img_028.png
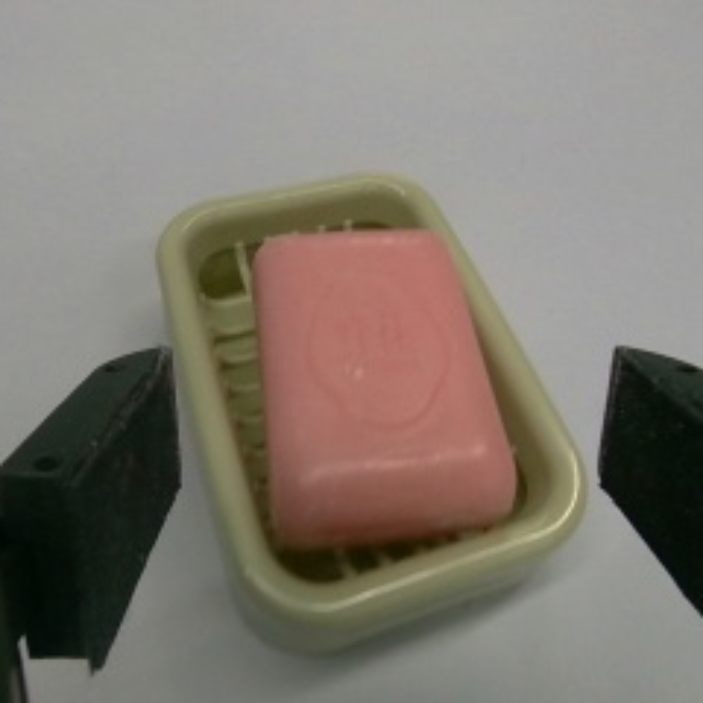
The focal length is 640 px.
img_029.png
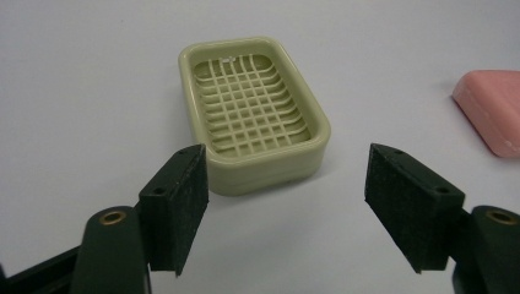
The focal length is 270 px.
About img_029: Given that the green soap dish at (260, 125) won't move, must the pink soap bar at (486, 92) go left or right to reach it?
Left.
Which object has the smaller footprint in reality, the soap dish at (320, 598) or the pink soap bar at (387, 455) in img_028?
The pink soap bar.
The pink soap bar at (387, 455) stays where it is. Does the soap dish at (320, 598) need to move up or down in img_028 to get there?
Up.
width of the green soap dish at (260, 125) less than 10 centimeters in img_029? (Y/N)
Y.
